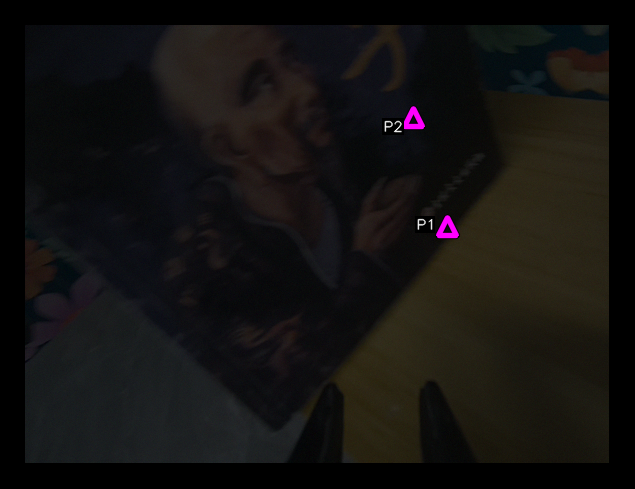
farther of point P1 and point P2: point P1
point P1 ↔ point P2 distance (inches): 2.0
